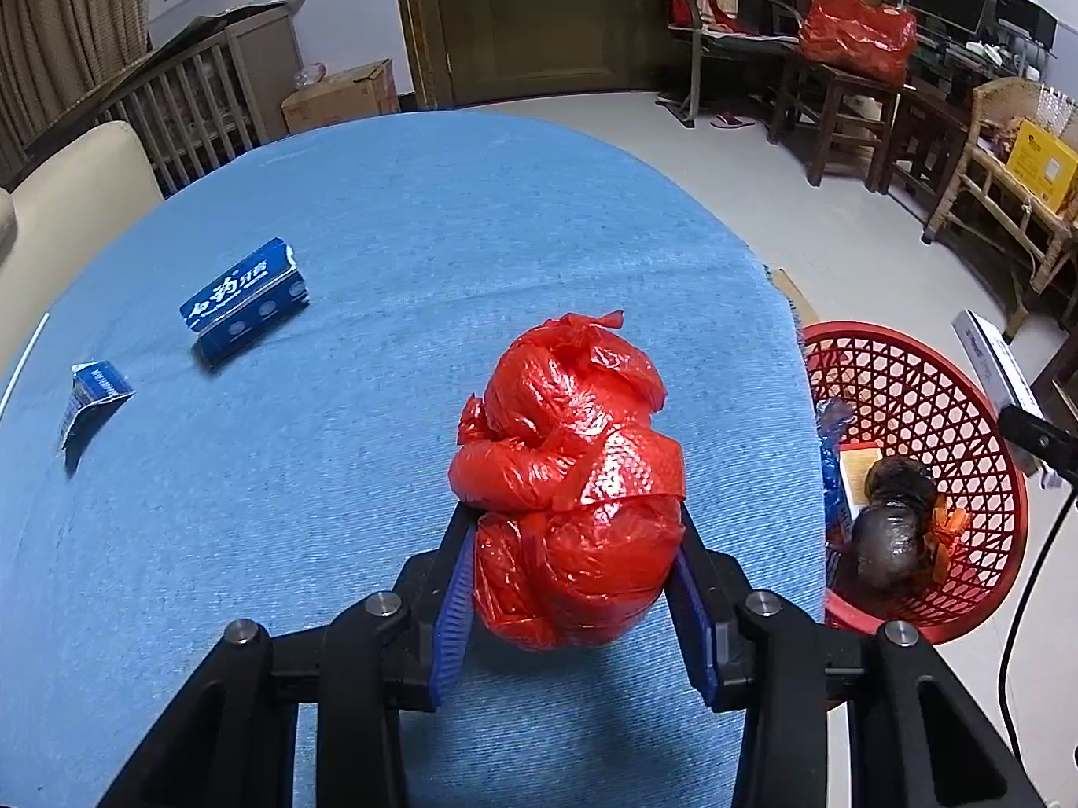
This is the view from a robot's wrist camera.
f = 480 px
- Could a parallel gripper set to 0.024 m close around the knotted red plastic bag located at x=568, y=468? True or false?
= false
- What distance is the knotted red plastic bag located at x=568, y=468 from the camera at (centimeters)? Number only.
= 9.1
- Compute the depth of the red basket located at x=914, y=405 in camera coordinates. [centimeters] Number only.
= 32.9
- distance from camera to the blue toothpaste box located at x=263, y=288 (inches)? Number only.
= 9.8
